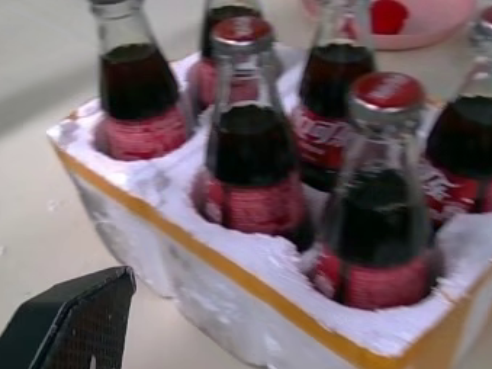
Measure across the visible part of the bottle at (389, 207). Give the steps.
Actual size ≈ 9.2 cm
Opposite edges: (368, 308), (416, 81)
Size in the image = √((416 − 368)² + (308 − 81)²) = 232 px
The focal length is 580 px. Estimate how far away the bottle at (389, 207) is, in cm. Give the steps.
Depth = focal length × actual size ÷ size in the image = 580 × 9.2 ÷ 232 = 23.0 cm
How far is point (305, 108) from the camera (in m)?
0.31
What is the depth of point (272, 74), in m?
0.25
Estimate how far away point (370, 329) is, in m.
0.23
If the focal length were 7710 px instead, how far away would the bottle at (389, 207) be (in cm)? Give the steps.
Depth = focal length × actual size ÷ size in the image = 7710 × 9.2 ÷ 232 = 305.7 cm
